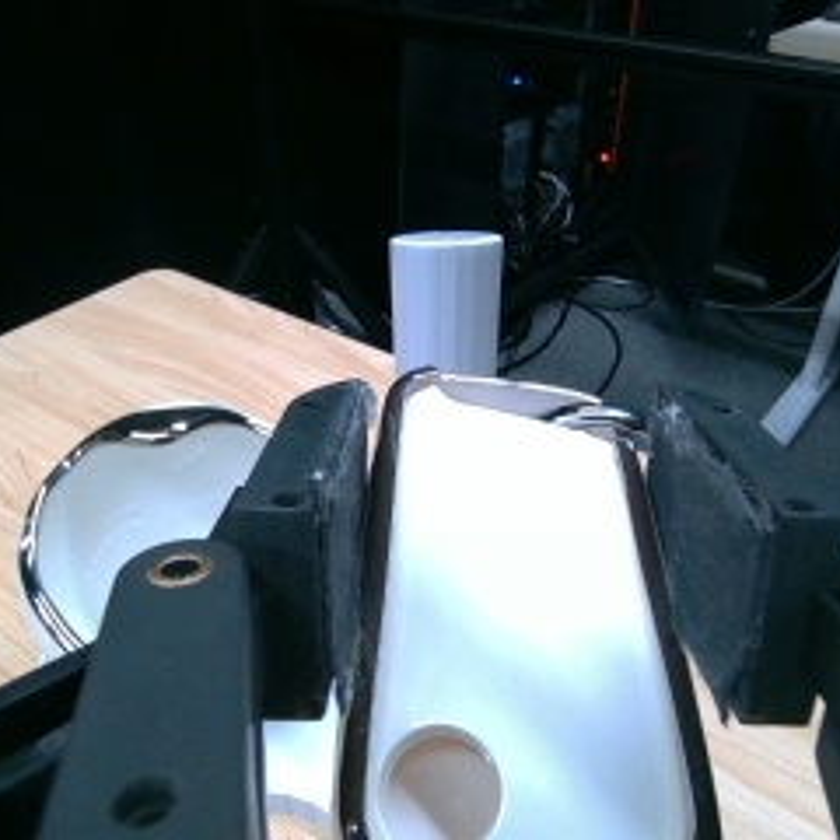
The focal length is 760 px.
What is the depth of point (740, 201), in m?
1.95
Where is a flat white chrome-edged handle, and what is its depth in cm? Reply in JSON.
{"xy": [502, 596], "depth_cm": 8.0}
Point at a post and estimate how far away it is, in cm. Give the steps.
Pixel: (446, 299)
Edge pixels: (393, 302), (498, 302)
Size in the image = 498 − 393 = 105 px
Physical size ≈ 1.9 cm
Distance = focal length × physical size ÷ size in the image = 760 × 1.9 ÷ 105 = 13.8 cm
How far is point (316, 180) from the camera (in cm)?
155.6
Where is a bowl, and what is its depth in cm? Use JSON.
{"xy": [134, 509], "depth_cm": 33.8}
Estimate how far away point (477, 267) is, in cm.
13.2
